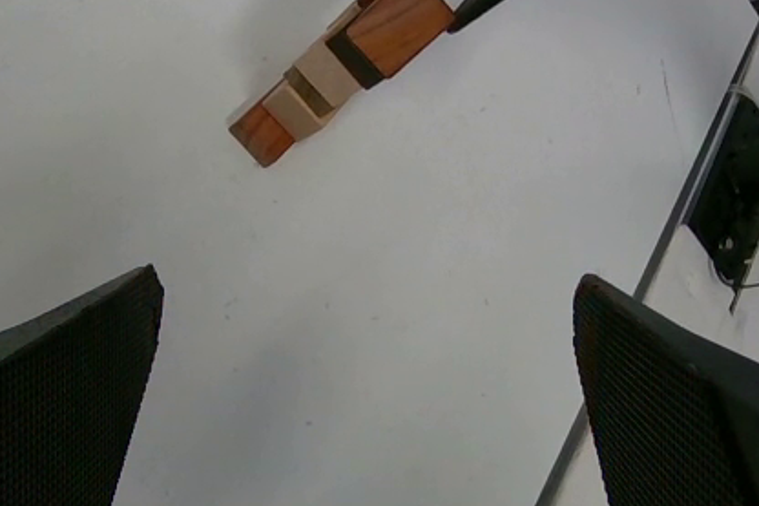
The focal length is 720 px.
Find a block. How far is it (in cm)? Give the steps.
Position in the image: (261, 136)
Edges: (244, 115), (280, 155)
Size in pixels = √((280 − 244)² + (155 − 115)²) = 54 px
Actual size ≈ 2.8 cm
Distance = focal length × actual size ÷ size in pixels = 720 × 2.8 ÷ 54 = 37.3 cm
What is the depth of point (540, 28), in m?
0.566
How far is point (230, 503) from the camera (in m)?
0.348
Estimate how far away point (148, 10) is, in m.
0.379
